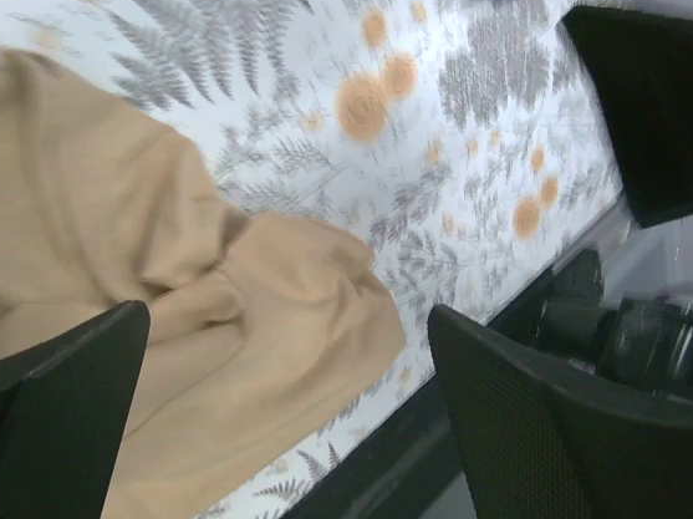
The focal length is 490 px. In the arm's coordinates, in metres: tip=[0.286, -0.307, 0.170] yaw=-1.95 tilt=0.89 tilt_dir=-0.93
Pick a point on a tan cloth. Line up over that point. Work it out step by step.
Tan cloth: at (54, 203)
Where the gripper would land: (166, 261)
Gap right in the image ≈ -0.046 m
Gap up in the image ≈ 0.029 m
Image right, in the arm's axes = (cos(yaw), sin(yaw)) = (cos(-1.95), sin(-1.95)) = (-0.370, -0.929)
Image up, in the arm's axes = (-sin(yaw), cos(yaw)) = (0.929, -0.370)
Move = gap right · image right + gap up · image up = -0.046 · (-0.370, -0.929) + 0.029 · (0.929, -0.370) = (0.044, 0.032) m
Goal = tip + move = (0.286, -0.307) + (0.044, 0.032) = (0.330, -0.275) m
Length of the move = √(0.044² + 0.032²) = 0.054 m
Lined up before the move (within 0.02 m)? 0.054 ≥ 0.02, so no
